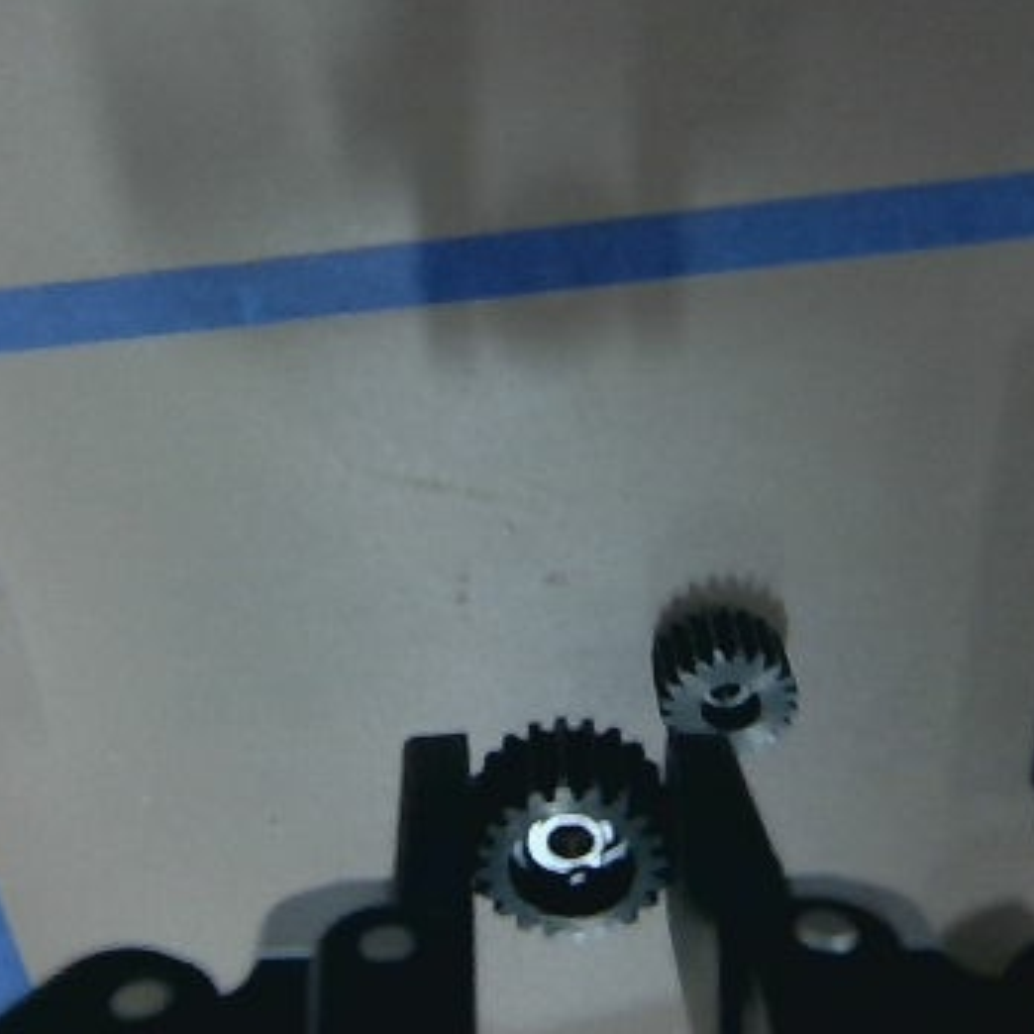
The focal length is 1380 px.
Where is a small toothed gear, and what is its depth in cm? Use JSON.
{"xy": [574, 857], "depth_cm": 13.7}
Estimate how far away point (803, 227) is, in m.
0.191
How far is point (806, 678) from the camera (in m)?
0.225
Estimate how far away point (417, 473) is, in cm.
20.8
